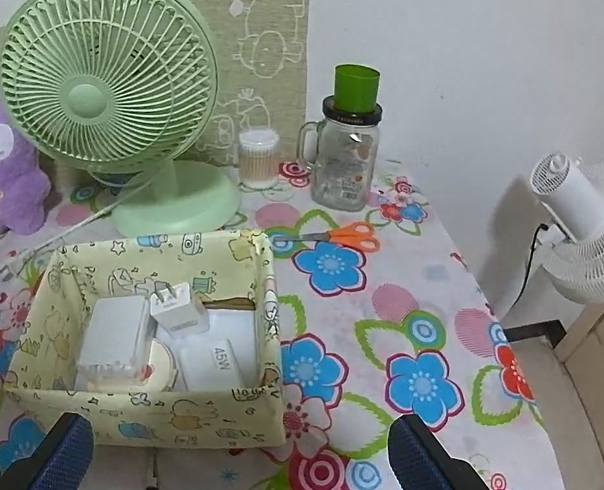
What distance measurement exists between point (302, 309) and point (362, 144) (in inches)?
8.24

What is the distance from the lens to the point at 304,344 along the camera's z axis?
1.218ft

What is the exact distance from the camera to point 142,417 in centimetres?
22.9

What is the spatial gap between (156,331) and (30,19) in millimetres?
320

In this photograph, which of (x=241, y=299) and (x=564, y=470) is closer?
(x=241, y=299)

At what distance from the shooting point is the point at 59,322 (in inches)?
11.51

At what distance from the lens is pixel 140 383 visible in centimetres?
29.7

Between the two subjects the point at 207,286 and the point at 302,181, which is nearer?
the point at 207,286

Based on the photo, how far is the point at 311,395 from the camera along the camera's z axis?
0.332 meters

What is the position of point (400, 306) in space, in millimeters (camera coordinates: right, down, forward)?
(107, 63, 417)

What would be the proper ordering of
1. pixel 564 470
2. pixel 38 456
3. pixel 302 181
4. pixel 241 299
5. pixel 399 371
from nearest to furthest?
pixel 38 456
pixel 399 371
pixel 241 299
pixel 302 181
pixel 564 470

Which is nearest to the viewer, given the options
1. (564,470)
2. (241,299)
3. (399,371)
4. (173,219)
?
(399,371)

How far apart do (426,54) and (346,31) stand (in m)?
0.134

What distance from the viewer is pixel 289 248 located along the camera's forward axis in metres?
0.473

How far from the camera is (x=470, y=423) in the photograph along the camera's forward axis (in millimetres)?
320

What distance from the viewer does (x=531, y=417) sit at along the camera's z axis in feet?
1.066

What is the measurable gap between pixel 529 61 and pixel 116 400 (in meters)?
0.776

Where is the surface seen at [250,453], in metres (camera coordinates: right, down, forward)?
(-0.038, 0.167, 0.287)

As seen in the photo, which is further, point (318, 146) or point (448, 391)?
point (318, 146)

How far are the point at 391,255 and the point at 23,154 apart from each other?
491mm

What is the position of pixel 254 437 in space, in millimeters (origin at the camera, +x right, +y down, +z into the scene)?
(-32, 138, 261)

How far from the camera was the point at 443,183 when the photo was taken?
72.9 centimetres

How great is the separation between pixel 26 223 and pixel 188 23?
1.226 ft
